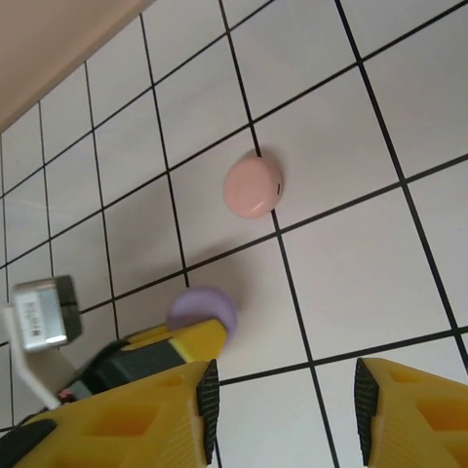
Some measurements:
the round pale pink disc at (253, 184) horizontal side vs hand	Left
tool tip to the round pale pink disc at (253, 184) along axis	21 centimetres
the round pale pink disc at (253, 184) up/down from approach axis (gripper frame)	Down by 2 centimetres
